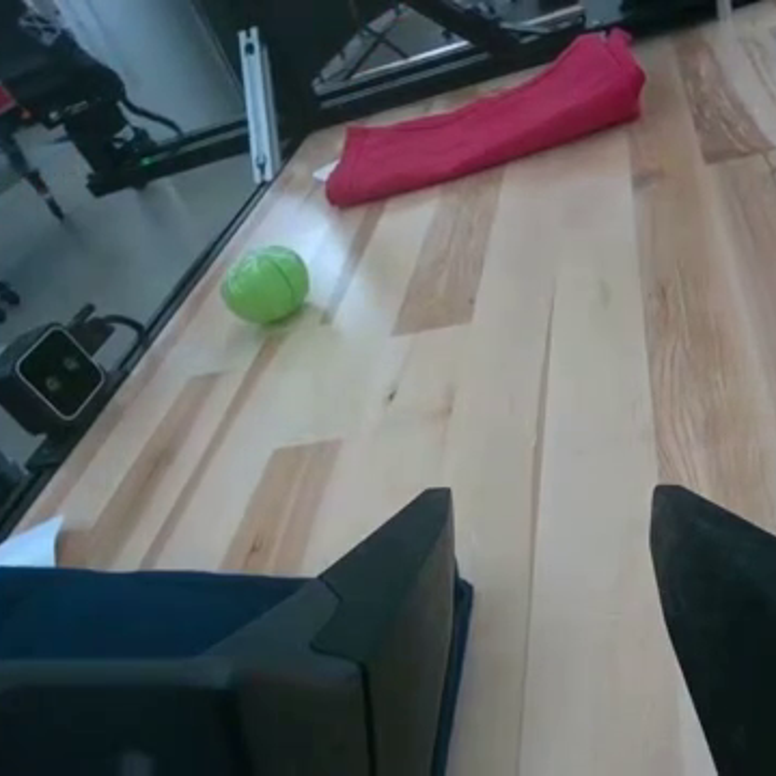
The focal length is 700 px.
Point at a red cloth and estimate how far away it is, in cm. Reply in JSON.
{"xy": [402, 158], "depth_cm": 53.7}
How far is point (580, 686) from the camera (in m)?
0.20
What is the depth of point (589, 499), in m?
0.25
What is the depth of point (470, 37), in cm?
64.7
